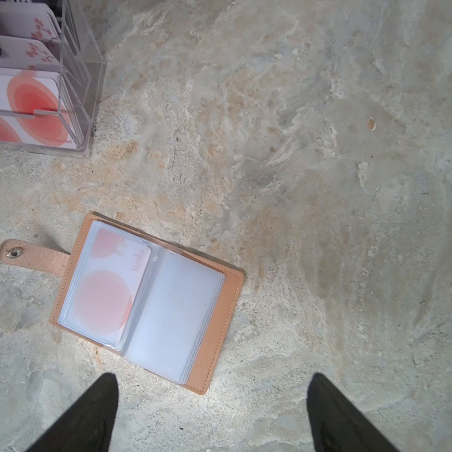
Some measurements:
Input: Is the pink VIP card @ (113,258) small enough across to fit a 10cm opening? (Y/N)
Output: Y
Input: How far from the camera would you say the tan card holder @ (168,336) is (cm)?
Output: Estimated at 23.0cm.
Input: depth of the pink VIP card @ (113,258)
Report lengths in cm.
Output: Looks like 24.0cm.
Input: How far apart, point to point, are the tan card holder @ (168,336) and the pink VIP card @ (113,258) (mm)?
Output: Around 85mm, point to point.
